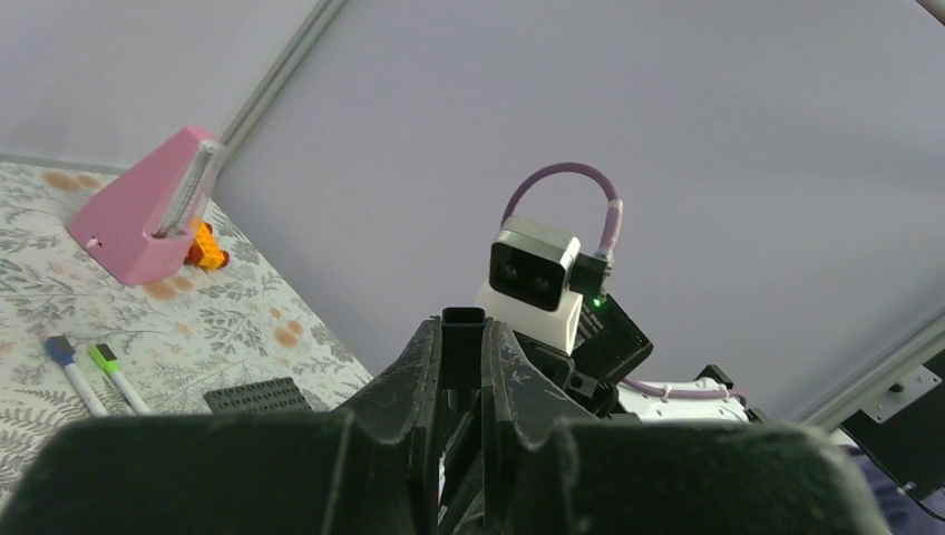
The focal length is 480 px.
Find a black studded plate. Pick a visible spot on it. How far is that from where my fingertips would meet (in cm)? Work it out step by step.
Where the fingertips would meet: at (467, 333), depth ≈ 14.9 cm
Black studded plate: at (270, 396), depth ≈ 60.4 cm
Forward = object depth - fingertip depth = 60.4 - 14.9 = 45.5 cm
Right of the fingertips ≈ -25.7 cm
Down from the fingertips ≈ 13.8 cm
Distance = √(forward² + right² + down²) = √(45.5² + (-25.7)² + 13.8²) = 54.0 cm
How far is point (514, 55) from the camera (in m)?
0.774
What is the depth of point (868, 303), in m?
0.692
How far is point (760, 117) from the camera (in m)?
0.701
